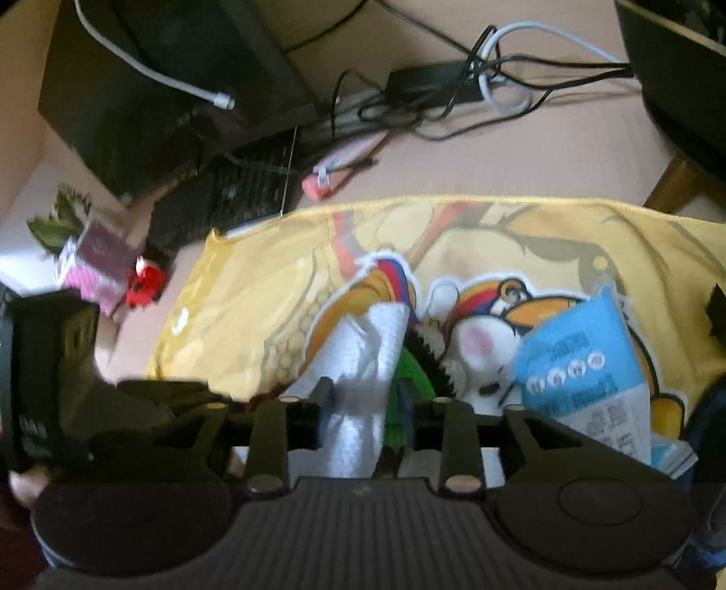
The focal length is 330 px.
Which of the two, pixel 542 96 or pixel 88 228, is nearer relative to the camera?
pixel 542 96

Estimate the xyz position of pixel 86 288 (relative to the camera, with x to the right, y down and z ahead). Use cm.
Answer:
(-57.3, -3.9, 53.6)

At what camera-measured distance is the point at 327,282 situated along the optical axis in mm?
295

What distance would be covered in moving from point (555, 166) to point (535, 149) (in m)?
0.03

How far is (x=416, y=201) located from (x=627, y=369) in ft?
0.72

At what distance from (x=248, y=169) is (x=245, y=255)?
12.0cm

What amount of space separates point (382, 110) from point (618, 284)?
32.0 centimetres

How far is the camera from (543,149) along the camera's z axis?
0.24 m

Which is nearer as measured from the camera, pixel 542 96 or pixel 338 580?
pixel 338 580

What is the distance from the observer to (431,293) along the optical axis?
0.23 metres

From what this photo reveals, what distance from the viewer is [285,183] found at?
0.38 meters

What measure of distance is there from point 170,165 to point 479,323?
51.3cm

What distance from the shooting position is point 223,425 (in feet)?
0.27

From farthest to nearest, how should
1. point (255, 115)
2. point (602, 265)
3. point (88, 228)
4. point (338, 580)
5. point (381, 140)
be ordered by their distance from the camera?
point (88, 228)
point (381, 140)
point (255, 115)
point (602, 265)
point (338, 580)

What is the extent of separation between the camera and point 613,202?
18.2cm

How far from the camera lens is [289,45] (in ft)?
1.13

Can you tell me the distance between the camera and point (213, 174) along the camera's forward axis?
46.1 centimetres

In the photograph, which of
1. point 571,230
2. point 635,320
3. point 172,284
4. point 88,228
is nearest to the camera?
point 635,320

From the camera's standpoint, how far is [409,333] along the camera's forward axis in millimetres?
230

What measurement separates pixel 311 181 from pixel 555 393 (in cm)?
30.6

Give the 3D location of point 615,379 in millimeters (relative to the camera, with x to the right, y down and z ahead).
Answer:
(109, 31, 114)

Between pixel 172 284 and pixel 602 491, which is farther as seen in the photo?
pixel 172 284

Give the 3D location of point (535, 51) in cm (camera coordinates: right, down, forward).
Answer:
(19.3, -28.3, 25.8)
